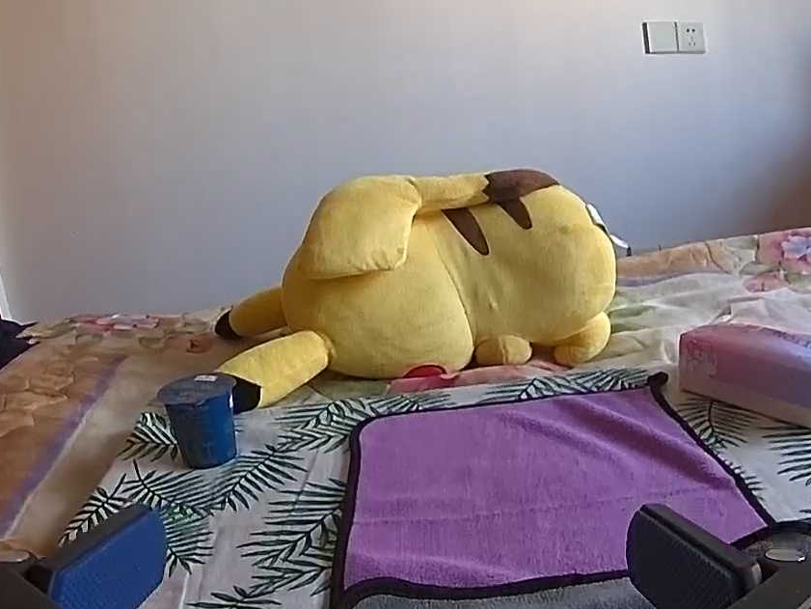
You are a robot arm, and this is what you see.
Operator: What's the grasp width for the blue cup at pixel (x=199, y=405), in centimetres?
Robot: Something like 5.3cm.
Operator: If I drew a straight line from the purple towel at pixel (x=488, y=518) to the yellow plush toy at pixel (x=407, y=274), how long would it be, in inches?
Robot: Approximately 13.7in.
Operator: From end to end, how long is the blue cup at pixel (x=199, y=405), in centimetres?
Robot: I'd say 7.8cm.
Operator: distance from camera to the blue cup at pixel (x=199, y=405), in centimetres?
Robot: About 56.1cm from the camera.
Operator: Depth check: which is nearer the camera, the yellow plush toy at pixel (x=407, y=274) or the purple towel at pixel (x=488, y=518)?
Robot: The purple towel is the nearer one.
